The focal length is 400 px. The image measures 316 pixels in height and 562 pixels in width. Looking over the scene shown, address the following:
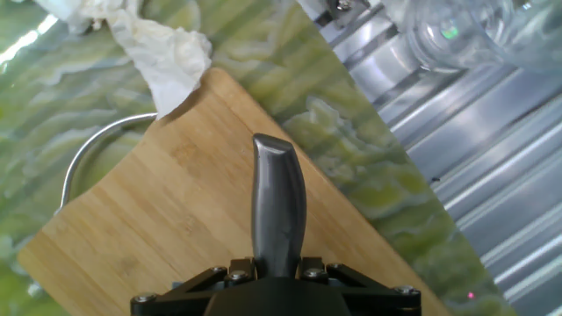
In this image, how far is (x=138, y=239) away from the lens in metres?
0.322

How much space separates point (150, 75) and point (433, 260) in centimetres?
28.0

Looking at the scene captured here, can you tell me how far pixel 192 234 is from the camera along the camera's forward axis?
32.1 cm

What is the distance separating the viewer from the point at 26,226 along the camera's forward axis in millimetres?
341

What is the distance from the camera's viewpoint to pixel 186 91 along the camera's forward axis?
0.297 m

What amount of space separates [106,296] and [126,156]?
0.392ft

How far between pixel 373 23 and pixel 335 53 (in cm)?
3.8

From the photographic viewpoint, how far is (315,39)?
12.40 inches

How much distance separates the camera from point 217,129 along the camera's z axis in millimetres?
308

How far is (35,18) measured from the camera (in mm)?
316

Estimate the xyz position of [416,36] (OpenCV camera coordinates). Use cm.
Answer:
(10.2, -9.0, 30.4)

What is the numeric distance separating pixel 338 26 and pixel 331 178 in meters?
0.122

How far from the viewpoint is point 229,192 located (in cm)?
31.6

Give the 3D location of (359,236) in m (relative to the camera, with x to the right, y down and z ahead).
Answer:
(0.061, 0.066, 0.320)

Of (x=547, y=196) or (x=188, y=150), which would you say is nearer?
(x=188, y=150)

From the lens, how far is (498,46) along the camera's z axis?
296mm

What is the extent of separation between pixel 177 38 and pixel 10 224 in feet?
0.716

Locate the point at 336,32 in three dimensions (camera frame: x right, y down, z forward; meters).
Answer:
(0.042, -0.096, 0.316)

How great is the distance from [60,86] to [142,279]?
17.1cm
